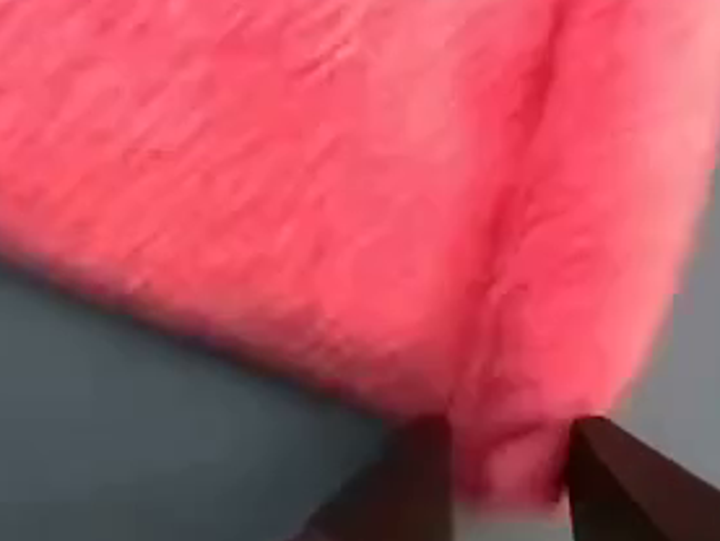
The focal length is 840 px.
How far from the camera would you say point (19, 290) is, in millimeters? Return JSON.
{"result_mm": 97}

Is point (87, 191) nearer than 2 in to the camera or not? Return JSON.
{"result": false}

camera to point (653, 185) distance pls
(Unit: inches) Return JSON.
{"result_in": 4.9}

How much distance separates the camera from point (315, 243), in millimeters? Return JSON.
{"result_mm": 104}

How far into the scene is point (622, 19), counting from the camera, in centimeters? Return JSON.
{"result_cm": 12.4}

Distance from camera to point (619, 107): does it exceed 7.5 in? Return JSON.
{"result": false}

